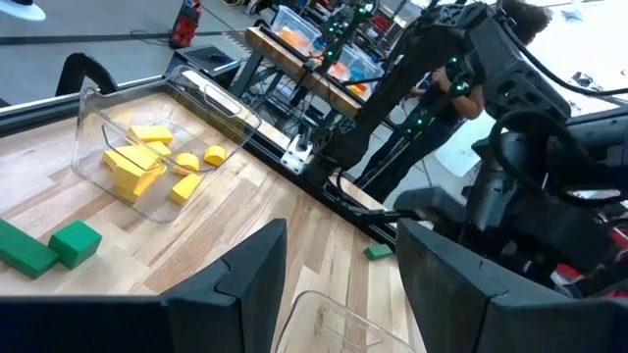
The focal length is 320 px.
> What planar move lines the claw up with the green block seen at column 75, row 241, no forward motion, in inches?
9.5 in to the left and 4.1 in down
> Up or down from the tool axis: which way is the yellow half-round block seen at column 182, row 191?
down
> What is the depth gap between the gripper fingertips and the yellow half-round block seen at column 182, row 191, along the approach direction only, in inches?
approximately 12.3 in
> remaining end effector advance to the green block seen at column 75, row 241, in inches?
approximately 6.5 in
